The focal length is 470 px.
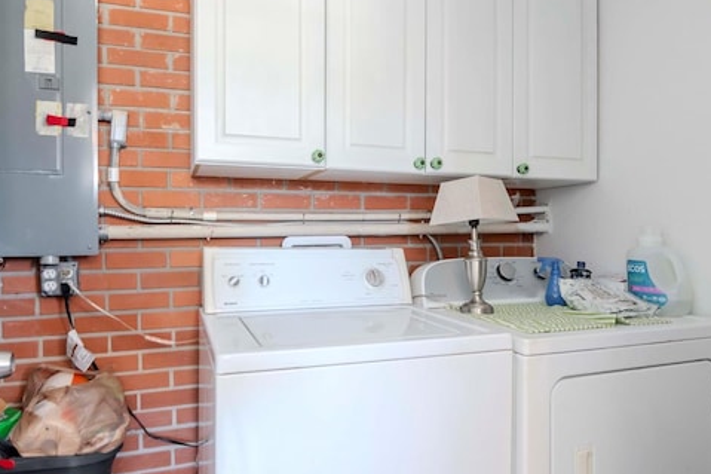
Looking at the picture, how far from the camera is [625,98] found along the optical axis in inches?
70.3

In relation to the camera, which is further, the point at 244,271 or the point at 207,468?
the point at 244,271

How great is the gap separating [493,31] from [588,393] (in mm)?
1285

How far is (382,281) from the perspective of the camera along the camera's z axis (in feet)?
5.74

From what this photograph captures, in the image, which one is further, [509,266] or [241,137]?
[509,266]

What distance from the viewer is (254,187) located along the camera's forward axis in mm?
1756

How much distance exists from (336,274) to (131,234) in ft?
2.32

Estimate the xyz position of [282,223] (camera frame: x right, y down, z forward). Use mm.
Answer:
(-275, -50, 1768)

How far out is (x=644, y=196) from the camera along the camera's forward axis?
1710 millimetres

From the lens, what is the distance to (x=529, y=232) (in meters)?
2.17

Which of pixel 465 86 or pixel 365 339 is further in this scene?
pixel 465 86

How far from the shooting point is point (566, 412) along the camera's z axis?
3.89 ft

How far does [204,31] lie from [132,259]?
0.78 meters

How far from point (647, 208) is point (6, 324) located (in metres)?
2.20

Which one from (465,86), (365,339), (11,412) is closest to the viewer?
(365,339)

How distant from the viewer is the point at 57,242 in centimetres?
145

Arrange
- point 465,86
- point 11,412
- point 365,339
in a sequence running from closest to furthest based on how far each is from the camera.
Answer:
point 365,339, point 11,412, point 465,86

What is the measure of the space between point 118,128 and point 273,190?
0.56 meters

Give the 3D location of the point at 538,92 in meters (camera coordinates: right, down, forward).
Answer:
(0.70, -0.55, 1.82)

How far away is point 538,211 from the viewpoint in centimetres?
216

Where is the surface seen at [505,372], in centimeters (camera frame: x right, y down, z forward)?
(38, 34, 118)

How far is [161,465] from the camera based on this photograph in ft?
5.24

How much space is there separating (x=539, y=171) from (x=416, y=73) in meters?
0.61
